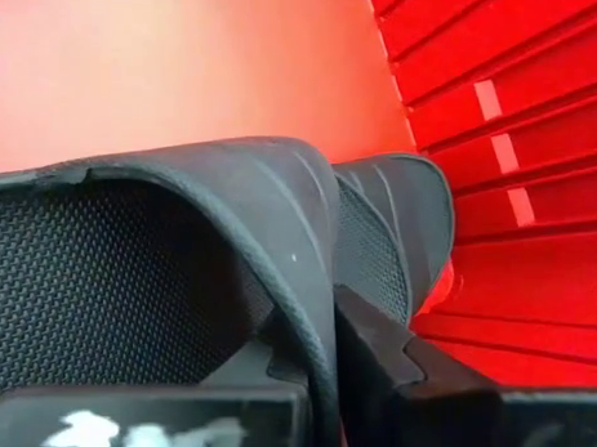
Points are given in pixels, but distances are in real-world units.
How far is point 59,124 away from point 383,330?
161 mm

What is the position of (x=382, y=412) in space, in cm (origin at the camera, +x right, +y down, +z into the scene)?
(1.3, 2.9, 6.3)

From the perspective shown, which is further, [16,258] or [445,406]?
[16,258]

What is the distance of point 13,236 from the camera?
0.340 ft

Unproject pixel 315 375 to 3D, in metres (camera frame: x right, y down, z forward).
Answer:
(0.002, 0.023, 0.063)

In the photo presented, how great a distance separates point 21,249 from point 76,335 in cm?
2.7

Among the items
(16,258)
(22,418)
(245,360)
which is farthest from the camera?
(16,258)

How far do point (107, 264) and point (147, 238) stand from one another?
0.013 m

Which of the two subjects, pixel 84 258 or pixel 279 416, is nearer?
pixel 279 416

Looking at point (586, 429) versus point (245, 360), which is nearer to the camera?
point (586, 429)

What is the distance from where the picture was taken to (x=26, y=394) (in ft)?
0.110

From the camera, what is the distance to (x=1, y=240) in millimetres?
102

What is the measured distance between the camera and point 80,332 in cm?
11.2

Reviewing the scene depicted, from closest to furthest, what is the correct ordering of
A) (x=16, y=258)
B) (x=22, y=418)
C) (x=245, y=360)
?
(x=22, y=418) → (x=245, y=360) → (x=16, y=258)

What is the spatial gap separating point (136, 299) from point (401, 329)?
7.9 centimetres

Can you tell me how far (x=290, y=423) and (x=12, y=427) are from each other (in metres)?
0.024

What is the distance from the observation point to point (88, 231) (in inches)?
4.46

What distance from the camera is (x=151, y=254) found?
0.403ft

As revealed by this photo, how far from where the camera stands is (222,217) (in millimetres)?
64

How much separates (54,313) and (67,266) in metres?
0.013

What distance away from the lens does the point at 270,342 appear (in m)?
0.071

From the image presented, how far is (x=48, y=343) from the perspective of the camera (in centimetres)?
10.8

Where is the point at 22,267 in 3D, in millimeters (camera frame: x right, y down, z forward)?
(-72, 11, 105)
